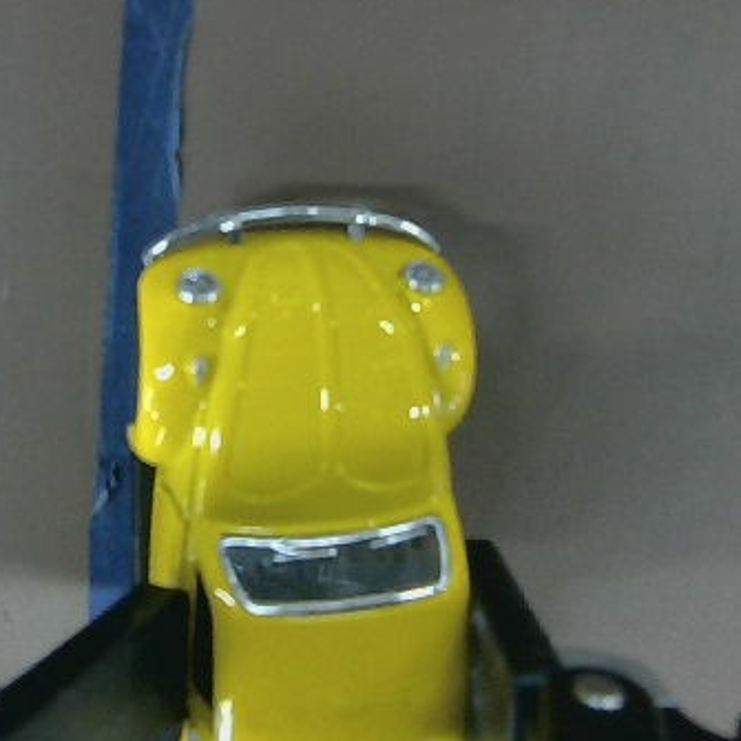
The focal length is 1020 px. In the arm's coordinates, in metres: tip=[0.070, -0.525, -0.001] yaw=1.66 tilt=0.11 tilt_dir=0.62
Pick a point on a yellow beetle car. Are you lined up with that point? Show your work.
Yellow beetle car: pixel (308, 355)
Going straight down, the gripper lands at: (296, 577)
Gap right in the picture ~ -0.003 m
Gap up in the picture ~ 0.047 m
Picture right, in the arm's axes = (cos(yaw), sin(yaw)) = (cos(1.66), sin(1.66)) = (-0.089, 0.996)
Picture up, in the arm's axes = (-sin(yaw), cos(yaw)) = (-0.996, -0.089)
Move = gap right * picture right + gap up * picture up = -0.003 * (-0.089, 0.996) + 0.047 * (-0.996, -0.089) = (-0.047, -0.007) m
New position = tip + move = (0.070, -0.525) + (-0.047, -0.007) = (0.023, -0.532) m
Length of the move = sqrt((-0.047)**2 + (-0.007)**2) = 0.048 m
Lined up (within 0.02 m)? 0.048 >= 0.02, so no
